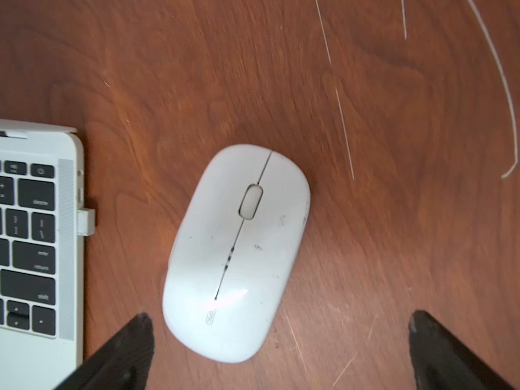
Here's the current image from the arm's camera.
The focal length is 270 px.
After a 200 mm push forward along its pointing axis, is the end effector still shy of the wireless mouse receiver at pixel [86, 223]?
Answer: no
